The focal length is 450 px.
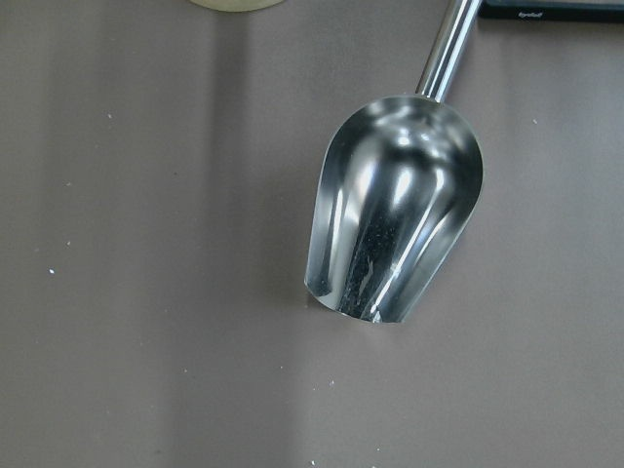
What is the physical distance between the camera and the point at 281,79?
32.1 centimetres

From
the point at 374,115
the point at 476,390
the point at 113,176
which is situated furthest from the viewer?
the point at 113,176

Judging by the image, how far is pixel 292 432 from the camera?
306 mm

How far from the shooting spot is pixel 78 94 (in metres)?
0.328

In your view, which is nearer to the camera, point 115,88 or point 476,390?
point 476,390

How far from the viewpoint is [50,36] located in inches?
13.06

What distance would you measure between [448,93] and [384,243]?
117 mm

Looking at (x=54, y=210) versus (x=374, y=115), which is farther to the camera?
(x=54, y=210)

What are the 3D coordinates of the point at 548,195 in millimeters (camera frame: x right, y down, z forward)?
(160, -25, 307)

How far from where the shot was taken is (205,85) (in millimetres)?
324

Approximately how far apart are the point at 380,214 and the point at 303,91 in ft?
0.347

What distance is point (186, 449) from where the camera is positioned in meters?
0.309

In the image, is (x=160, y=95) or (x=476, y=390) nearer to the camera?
(x=476, y=390)

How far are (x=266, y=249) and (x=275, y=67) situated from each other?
130 millimetres

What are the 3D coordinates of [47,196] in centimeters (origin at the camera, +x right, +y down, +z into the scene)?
(-19.2, -2.6, 32.5)

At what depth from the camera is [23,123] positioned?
1.079ft

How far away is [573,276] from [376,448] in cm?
17.6

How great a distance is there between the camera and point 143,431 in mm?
311

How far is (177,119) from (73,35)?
10.2 cm

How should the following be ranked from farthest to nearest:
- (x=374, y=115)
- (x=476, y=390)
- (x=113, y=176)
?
(x=113, y=176) > (x=476, y=390) > (x=374, y=115)

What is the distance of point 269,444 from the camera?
30.7cm

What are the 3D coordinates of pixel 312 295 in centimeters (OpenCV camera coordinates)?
(-0.1, 4.4, 31.1)

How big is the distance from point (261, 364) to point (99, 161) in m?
0.185
